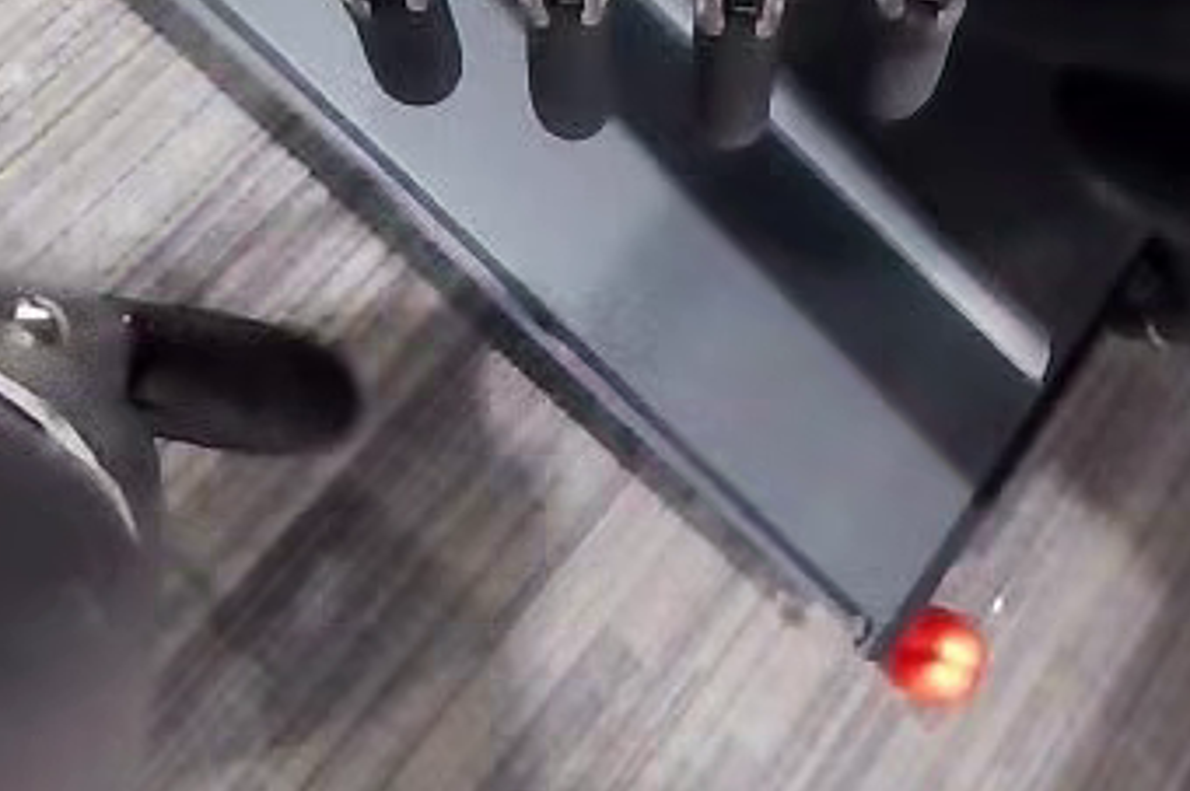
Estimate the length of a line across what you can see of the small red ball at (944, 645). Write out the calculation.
Actual span ≈ 5.9 cm
Edge pixels: (917, 700), (961, 613)
Apparent span = √((961 - 917)² + (700 - 613)²) = 97 px
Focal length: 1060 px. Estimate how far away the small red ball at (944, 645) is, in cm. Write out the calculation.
Distance from the camera = focal length · actual span / apparent span = 1060 · 5.9 / 97 = 64.5 cm
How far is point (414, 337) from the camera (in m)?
0.589
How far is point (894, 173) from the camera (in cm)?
54.2
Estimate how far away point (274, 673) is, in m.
0.555
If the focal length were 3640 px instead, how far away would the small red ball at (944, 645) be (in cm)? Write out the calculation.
Distance from the camera = focal length · actual span / apparent span = 3640 · 5.9 / 97 = 221.4 cm
